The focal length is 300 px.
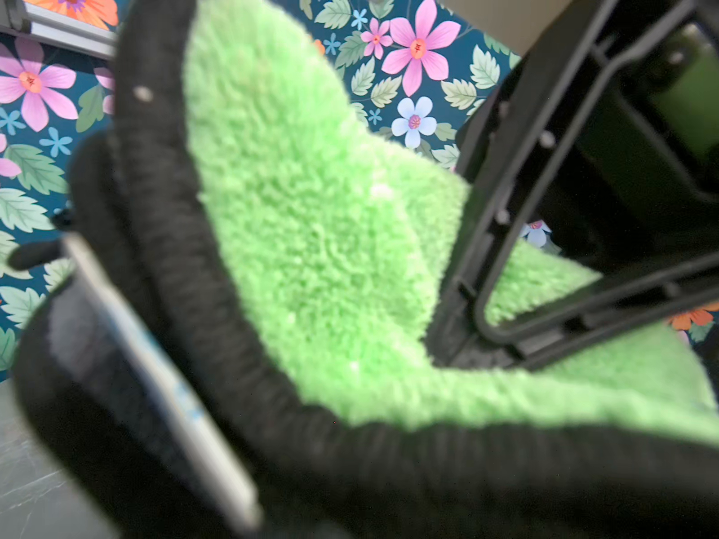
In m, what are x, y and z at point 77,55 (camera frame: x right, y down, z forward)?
(-0.383, -0.273, 0.390)

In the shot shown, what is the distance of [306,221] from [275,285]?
11 mm

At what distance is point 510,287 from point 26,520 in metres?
0.391

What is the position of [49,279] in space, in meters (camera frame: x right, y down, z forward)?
(-0.440, 0.013, 0.404)

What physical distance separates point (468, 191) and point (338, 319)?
4.0 centimetres

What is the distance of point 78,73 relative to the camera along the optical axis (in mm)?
394

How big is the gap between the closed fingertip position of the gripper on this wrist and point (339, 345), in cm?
5.9

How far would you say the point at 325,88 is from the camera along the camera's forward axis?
49 mm

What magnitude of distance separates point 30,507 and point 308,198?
38.4 centimetres

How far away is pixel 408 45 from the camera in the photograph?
1.917 feet

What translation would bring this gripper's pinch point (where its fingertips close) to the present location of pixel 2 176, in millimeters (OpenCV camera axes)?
(-431, -157, 249)

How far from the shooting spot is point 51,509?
23.8cm

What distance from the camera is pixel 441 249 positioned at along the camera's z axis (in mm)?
60

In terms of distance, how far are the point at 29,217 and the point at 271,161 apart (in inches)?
21.09

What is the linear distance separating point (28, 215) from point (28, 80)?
0.514ft

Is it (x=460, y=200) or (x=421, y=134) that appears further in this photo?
(x=421, y=134)

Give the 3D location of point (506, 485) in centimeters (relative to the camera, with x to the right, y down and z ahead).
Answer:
(2.0, 2.8, 4.3)

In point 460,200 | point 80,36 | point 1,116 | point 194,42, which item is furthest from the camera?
point 80,36

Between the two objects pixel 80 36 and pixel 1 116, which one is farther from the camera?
pixel 80 36

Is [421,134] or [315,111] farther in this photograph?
[421,134]

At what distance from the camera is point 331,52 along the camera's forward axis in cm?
62.1

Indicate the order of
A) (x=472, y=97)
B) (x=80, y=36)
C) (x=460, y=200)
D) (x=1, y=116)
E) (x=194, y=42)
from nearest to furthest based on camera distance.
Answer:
(x=194, y=42), (x=460, y=200), (x=1, y=116), (x=80, y=36), (x=472, y=97)

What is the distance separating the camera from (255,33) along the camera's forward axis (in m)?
0.045

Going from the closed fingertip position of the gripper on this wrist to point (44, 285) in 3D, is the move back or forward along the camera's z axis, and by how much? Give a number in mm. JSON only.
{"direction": "forward", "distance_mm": 304}

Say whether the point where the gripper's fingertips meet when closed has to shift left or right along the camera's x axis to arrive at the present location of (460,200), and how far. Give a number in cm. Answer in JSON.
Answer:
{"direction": "right", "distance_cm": 2.6}

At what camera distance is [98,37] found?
1.256 ft

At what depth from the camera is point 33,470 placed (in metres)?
0.264
